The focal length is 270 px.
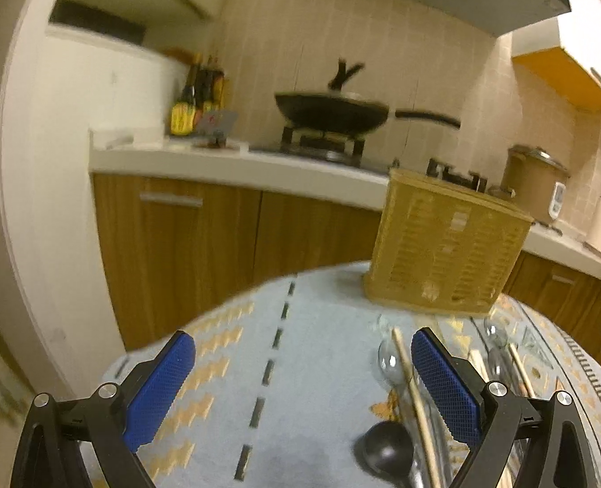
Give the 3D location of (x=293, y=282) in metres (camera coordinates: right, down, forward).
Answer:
(-0.008, 0.046, 0.325)

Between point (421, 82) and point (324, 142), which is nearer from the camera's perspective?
point (324, 142)

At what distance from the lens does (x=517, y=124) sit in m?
0.844

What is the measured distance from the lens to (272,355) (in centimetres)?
21.6

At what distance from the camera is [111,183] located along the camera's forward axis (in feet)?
1.542

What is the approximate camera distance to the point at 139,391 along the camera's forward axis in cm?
6.3

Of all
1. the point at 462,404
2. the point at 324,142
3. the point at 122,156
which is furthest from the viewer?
the point at 324,142

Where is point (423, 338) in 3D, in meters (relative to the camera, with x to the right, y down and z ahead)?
(0.049, 0.037, 0.096)

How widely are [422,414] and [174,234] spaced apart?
0.511 metres

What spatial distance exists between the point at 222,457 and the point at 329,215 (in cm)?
40.7

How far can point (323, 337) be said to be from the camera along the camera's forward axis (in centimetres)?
24.6

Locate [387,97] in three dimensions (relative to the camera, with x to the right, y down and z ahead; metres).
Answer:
(0.323, -0.554, 0.889)

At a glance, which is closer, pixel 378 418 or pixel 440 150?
pixel 378 418

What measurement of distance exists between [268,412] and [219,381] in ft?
0.148

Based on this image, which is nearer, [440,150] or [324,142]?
[324,142]

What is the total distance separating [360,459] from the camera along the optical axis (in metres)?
0.135

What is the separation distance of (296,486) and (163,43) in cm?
134.4

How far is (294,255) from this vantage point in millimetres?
515

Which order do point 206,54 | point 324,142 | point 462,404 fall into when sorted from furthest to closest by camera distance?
1. point 206,54
2. point 324,142
3. point 462,404

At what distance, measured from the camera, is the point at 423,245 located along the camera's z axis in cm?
27.1

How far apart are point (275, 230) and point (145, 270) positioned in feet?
1.055

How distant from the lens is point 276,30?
31.88 inches

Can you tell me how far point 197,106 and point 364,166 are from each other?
1.727 feet
